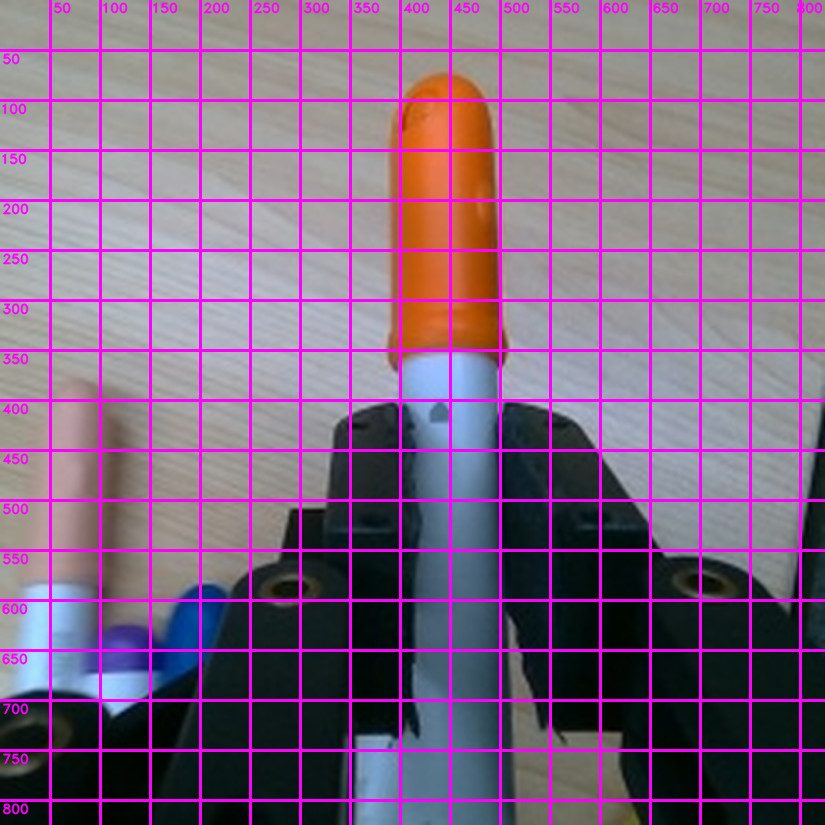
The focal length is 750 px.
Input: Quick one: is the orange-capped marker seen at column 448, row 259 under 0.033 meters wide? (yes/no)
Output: yes
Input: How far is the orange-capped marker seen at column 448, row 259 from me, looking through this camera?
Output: 0.115 meters
